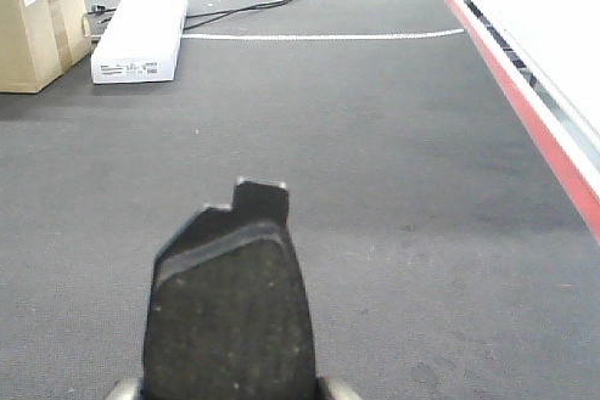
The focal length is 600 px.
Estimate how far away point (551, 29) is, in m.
0.924
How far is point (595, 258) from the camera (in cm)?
58.5
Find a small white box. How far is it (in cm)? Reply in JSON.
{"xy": [136, 51], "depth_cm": 104.6}
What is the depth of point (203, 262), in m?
0.119
